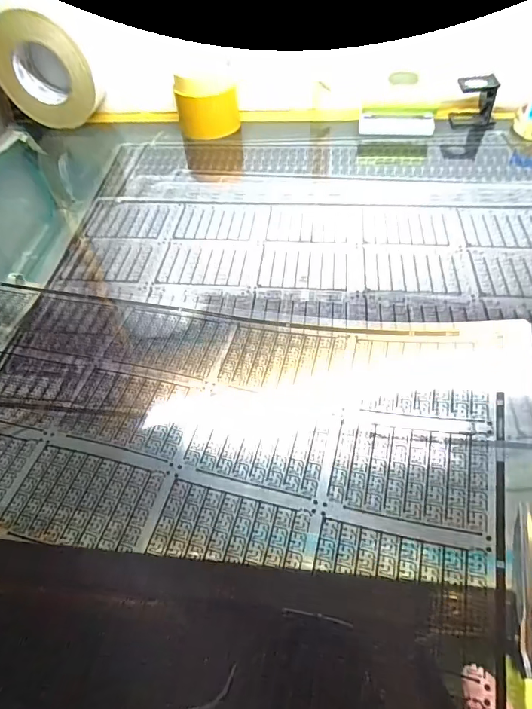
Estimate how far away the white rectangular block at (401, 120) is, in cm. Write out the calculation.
Opposite edges: (358, 122), (435, 122)
True size ≈ 10.2 cm
Apparent size = 435 - 358 = 77 px
Focal length ≈ 420 px
Depth = focal length · true size / apparent size = 420 · 10.2 / 77 = 55.6 cm
